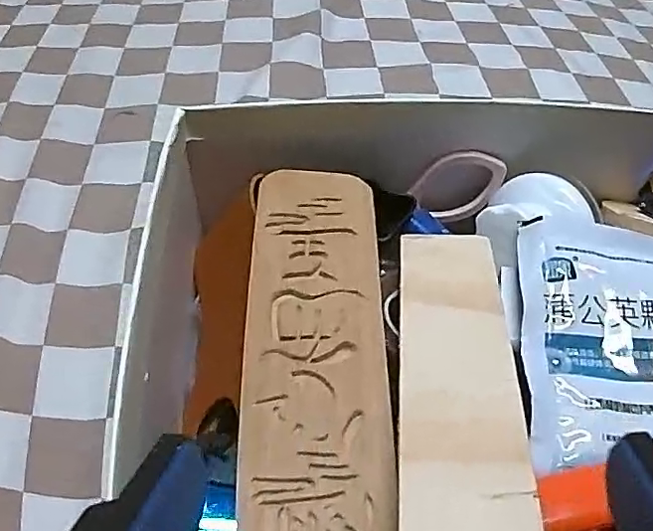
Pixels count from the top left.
Q: Can you tell if the plain wooden block seen at <466, 395> is more than 0.27 m away from the camera?
A: no
Q: how far is the plain wooden block seen at <466, 395> from the carved wooden plaque seen at <317, 425> in real life
[m]
A: 0.040
Q: Estimate depth: the white box seen at <486, 121>. [m]
A: 0.235
Q: In this picture, how far from the camera is the carved wooden plaque seen at <317, 425>, in m?
A: 0.160
Q: Is the spot at <96, 7> less than 1.1 m from the camera?
A: yes
Q: depth from camera for the spot at <227, 162>
[m]
A: 0.236
Q: How long would a straight line from the spot at <286, 509> to the white box seen at <486, 121> be, in m?
A: 0.167
